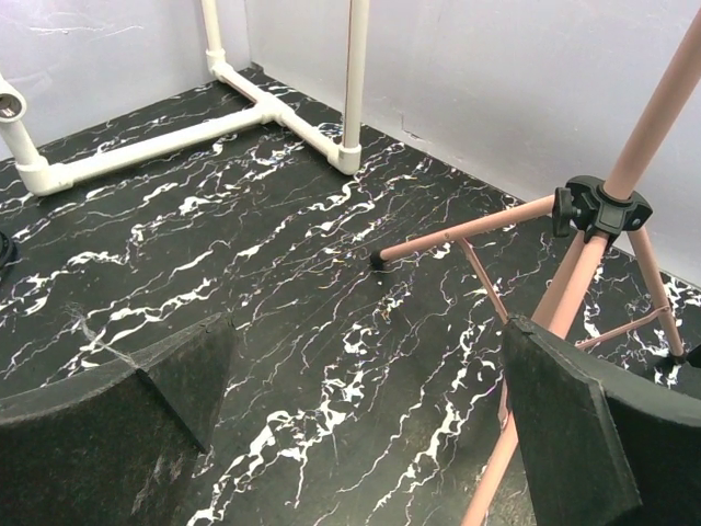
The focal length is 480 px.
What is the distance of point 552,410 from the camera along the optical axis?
10.1cm

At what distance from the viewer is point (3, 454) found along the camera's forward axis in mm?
65

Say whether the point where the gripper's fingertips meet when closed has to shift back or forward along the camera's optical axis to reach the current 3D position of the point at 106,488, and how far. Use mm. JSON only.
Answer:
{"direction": "back", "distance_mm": 63}

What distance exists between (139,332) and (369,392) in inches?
9.96

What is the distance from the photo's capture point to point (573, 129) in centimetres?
64.8

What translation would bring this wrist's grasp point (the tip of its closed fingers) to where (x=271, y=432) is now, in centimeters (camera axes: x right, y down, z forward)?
(-7.9, 14.0, 30.3)

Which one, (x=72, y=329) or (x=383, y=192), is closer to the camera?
(x=72, y=329)

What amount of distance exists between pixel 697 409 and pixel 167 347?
106 mm

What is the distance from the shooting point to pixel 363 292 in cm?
58.0

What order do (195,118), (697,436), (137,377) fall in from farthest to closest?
(195,118) > (137,377) > (697,436)

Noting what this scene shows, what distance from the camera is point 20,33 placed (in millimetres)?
680

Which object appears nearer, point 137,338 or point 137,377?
point 137,377

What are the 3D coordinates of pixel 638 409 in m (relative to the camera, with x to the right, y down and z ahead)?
(0.044, 0.022, 0.069)

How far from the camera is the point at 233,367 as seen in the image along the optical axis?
1.636 ft

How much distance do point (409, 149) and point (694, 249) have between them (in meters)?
0.458

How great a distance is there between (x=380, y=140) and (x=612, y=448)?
784mm

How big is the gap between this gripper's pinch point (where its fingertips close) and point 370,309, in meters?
0.415

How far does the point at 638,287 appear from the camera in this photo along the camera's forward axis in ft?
2.020

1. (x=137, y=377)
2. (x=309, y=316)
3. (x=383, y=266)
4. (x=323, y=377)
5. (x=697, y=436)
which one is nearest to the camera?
(x=697, y=436)

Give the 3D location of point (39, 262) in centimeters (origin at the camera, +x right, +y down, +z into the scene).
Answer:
(-36.1, 0.0, 58.2)

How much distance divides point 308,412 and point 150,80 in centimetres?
67.5

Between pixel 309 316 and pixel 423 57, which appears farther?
pixel 423 57

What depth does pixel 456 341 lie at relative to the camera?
53.7 centimetres

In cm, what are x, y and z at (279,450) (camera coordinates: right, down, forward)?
(-6.4, 17.3, 44.1)

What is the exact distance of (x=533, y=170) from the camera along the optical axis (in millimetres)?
716

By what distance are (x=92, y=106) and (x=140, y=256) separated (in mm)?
349

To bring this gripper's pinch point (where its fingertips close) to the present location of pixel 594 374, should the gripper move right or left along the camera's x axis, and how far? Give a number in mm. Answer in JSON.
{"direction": "right", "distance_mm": 43}
